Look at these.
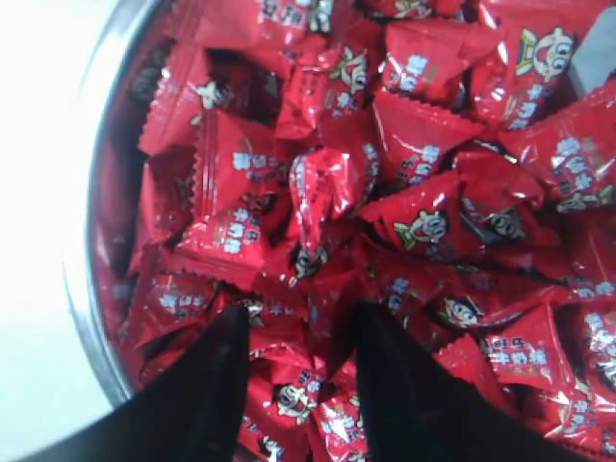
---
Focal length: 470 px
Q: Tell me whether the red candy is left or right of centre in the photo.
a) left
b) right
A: b
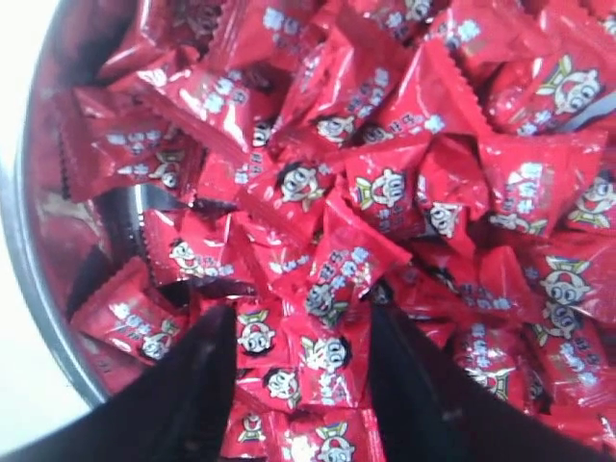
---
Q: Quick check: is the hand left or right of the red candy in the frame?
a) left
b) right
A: a
